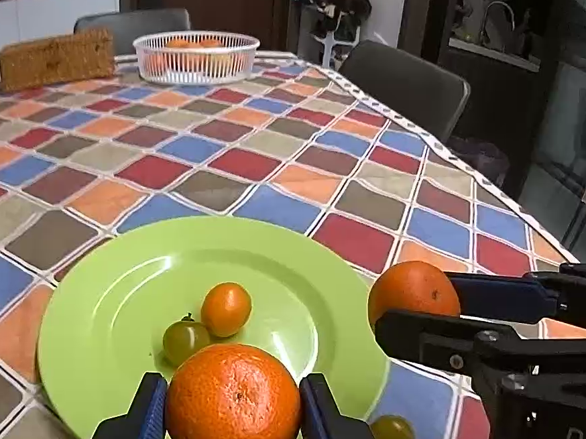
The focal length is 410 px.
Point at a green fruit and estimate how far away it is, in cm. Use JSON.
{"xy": [187, 336], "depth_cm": 23.1}
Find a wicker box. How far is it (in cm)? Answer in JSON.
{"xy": [86, 55], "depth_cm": 73.3}
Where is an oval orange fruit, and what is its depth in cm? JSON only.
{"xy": [231, 397], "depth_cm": 10.3}
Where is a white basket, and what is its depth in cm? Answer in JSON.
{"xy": [228, 64], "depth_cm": 74.0}
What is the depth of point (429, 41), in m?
1.546
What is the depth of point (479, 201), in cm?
44.3
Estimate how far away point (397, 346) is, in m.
0.139
